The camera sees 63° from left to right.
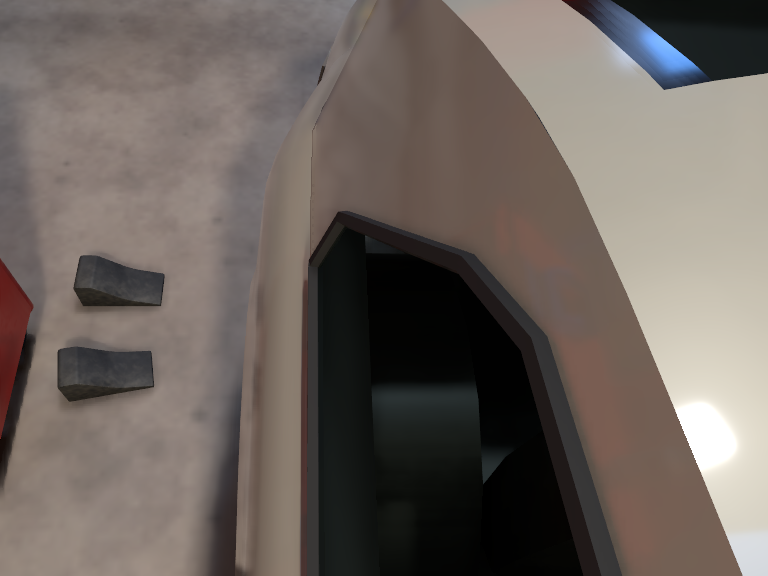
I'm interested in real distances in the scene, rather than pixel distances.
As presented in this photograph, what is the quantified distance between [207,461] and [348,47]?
3.440 feet

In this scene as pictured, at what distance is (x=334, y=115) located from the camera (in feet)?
2.185

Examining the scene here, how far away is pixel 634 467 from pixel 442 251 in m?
0.179

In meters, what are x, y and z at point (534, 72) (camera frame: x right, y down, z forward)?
(0.089, -0.127, 0.368)

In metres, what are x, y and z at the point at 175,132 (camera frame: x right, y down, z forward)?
(-0.668, -0.498, 2.004)

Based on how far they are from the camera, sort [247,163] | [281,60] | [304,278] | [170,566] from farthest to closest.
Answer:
[281,60] → [247,163] → [170,566] → [304,278]

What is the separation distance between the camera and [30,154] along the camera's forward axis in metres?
1.885

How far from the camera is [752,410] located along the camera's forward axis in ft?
0.760

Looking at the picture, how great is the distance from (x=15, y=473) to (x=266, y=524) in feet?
3.756

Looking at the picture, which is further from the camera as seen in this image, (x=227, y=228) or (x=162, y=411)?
(x=227, y=228)

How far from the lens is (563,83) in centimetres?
35.5

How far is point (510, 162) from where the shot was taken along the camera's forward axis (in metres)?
0.353

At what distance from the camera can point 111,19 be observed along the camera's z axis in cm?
222.7

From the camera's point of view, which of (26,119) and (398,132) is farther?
(26,119)

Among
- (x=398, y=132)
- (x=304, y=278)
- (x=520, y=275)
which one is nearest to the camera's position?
(x=520, y=275)

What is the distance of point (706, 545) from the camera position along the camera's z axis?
0.705 feet

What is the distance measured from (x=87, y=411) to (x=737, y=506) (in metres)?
1.574

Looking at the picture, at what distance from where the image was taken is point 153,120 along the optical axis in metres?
2.017

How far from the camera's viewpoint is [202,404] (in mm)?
1571

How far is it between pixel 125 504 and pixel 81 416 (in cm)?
24.8

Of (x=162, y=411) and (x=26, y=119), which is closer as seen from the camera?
(x=162, y=411)

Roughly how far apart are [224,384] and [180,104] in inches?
39.64

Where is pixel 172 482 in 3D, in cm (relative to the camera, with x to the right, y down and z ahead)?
(-49.7, 45.7, 146.8)
